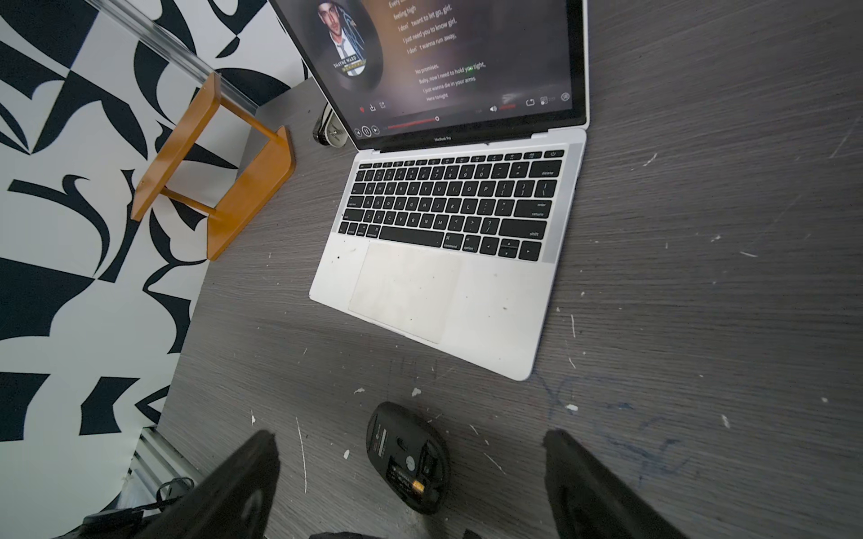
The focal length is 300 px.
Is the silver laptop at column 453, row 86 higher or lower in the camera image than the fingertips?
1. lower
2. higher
2

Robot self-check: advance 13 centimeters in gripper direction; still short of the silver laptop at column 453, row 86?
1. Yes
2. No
1

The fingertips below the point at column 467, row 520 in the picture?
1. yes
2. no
2

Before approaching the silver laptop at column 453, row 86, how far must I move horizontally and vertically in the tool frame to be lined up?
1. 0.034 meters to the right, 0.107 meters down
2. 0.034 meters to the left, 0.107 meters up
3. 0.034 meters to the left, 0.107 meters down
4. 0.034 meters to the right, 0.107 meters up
4

